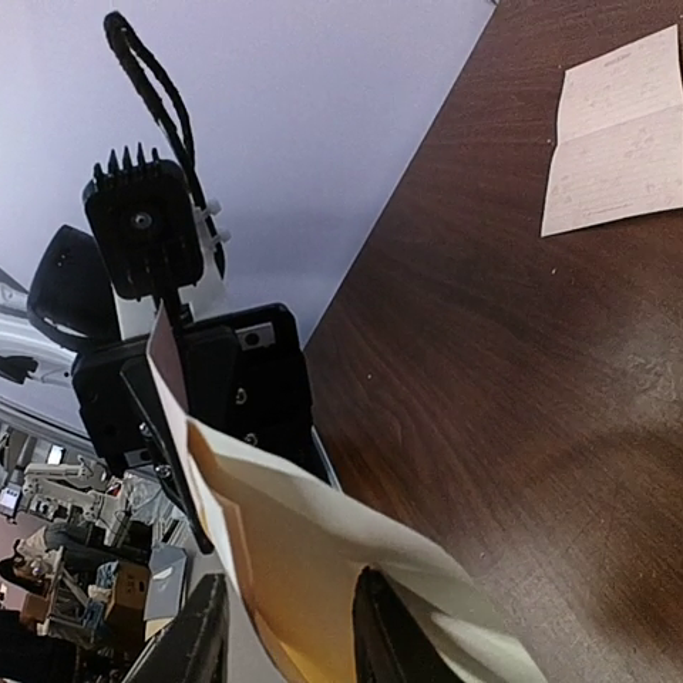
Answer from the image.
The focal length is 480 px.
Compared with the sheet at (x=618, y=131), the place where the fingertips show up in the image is lower.
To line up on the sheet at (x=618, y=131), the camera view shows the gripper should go up.
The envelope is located 0.5 inches from the end effector's fingertips.
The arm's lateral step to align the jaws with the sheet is 10.8 inches to the right.
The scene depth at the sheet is 12.1 inches.
